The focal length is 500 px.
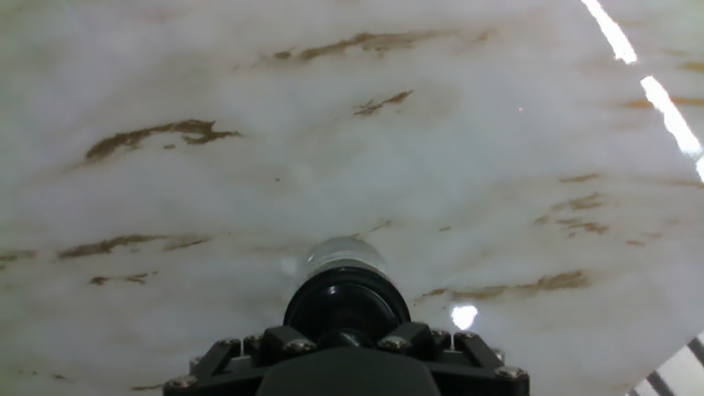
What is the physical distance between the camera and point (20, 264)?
13.98 inches

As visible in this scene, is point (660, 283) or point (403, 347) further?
point (660, 283)

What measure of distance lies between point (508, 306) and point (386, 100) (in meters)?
0.175

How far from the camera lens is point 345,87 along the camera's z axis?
355 millimetres

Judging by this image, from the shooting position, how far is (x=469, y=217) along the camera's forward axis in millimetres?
361

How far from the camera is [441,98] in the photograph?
0.357 m

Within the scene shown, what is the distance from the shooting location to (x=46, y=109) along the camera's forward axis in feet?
1.149

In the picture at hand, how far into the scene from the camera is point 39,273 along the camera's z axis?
1.167ft

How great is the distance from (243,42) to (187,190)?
0.370 feet

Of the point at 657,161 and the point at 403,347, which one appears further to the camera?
the point at 657,161

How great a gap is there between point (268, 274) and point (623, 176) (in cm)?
26.6

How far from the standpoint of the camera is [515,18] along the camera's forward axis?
0.355 m

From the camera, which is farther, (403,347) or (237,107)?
(237,107)

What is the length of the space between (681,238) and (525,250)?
0.115 metres

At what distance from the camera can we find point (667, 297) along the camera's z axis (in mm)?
367

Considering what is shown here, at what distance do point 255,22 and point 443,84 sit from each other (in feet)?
0.460

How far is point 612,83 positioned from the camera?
1.176 ft

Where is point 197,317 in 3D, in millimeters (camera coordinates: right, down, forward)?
(-114, 90, 361)

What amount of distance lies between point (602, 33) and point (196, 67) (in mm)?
290

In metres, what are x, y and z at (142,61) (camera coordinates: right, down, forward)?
(-0.150, -0.093, 0.351)

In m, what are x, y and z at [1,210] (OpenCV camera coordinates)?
(-0.251, 0.012, 0.353)
